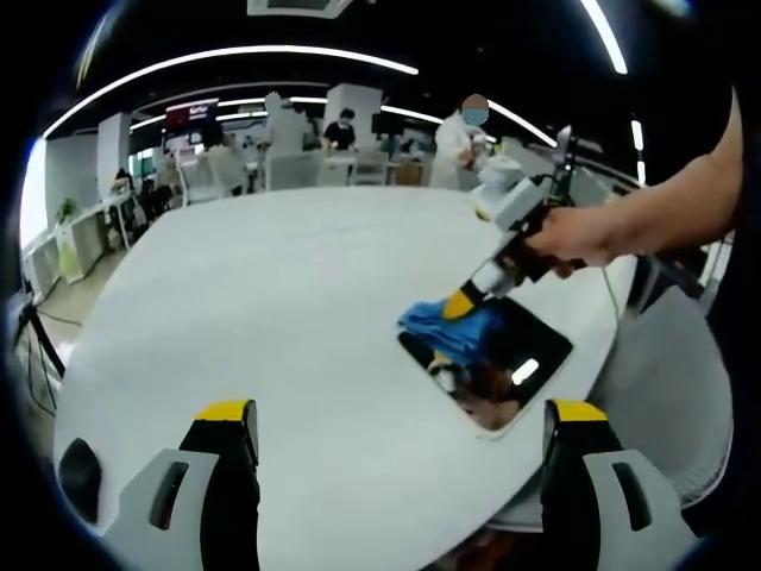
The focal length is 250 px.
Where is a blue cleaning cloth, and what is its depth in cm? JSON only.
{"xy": [458, 338], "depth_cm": 28.7}
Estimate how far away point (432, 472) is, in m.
0.166
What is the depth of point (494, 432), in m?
0.197
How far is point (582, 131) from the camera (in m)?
3.358
